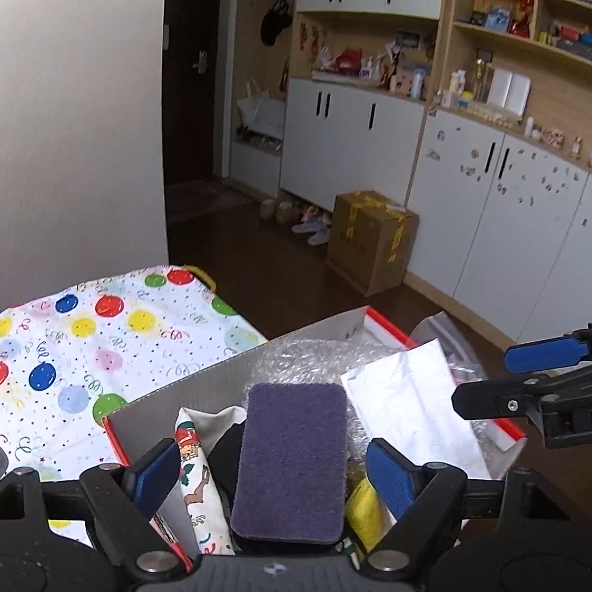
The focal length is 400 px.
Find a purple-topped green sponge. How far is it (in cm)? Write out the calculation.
Location: (289, 463)
Endpoints: (240, 458), (347, 466)
Apparent size = √((347 - 240)² + (466 - 458)²) = 107 px
Real size ≈ 6.8 cm
Distance = focal length × real size / apparent size = 400 × 6.8 / 107 = 25.4 cm
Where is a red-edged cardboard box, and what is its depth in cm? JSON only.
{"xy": [194, 390], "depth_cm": 31.1}
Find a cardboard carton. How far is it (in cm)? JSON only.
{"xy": [372, 239], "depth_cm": 170.7}
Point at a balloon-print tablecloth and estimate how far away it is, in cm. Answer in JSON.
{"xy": [15, 358], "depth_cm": 43.3}
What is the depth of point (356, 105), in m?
1.746
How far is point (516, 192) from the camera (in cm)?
131.5
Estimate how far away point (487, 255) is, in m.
1.552
